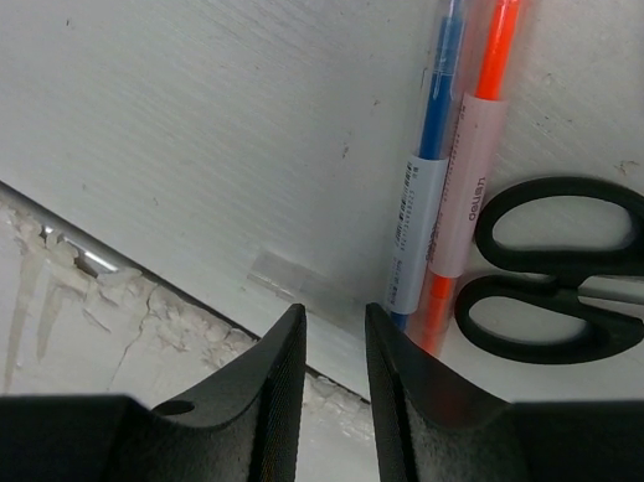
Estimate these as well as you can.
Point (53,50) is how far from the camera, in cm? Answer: 13.1 centimetres
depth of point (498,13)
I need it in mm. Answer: 101 millimetres
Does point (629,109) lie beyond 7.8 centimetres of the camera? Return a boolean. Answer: true
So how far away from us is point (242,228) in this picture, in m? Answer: 0.148 metres
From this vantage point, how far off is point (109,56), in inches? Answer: 5.1 inches
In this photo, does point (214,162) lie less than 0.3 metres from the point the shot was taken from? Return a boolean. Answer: true
